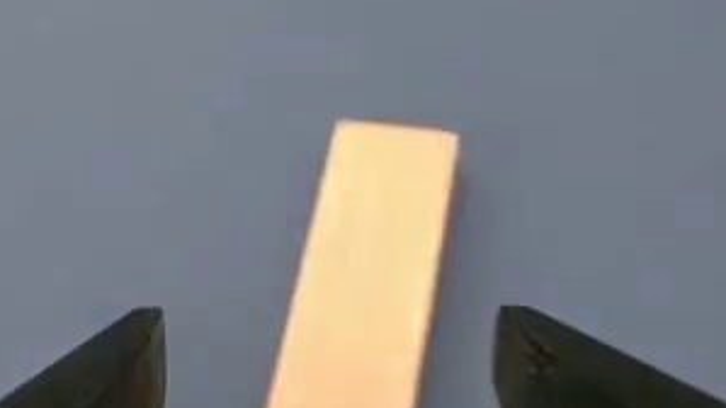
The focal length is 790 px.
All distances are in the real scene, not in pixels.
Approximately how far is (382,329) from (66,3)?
14.5 centimetres

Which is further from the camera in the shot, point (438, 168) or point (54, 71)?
point (54, 71)

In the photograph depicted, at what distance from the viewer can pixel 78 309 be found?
7.41 inches

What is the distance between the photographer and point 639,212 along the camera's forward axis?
0.189m

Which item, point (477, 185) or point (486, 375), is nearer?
point (486, 375)

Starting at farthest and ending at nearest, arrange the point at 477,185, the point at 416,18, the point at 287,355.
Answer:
the point at 416,18 → the point at 477,185 → the point at 287,355

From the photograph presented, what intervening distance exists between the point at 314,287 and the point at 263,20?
3.41 inches

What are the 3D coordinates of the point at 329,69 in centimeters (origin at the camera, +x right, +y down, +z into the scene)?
(-1.0, -3.7, 21.4)

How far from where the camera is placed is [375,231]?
183 mm

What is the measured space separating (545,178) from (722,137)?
0.135 feet

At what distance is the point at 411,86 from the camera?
0.686 feet

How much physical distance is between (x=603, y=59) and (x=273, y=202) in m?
0.091

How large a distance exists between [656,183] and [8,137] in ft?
0.559

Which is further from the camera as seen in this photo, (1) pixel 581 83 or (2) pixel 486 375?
(1) pixel 581 83

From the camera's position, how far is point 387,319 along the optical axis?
0.174 m

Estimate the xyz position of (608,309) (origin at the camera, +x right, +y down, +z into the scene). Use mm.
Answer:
(52, 23, 179)

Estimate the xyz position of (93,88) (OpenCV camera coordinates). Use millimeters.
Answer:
(-78, -33, 218)

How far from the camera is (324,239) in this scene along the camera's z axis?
7.19 inches

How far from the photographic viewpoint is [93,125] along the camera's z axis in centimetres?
21.3

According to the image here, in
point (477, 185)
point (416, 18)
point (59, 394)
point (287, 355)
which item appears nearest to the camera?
point (59, 394)

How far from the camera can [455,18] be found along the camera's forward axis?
0.715 ft

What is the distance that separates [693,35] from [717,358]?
3.25 inches

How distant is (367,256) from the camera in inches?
7.10
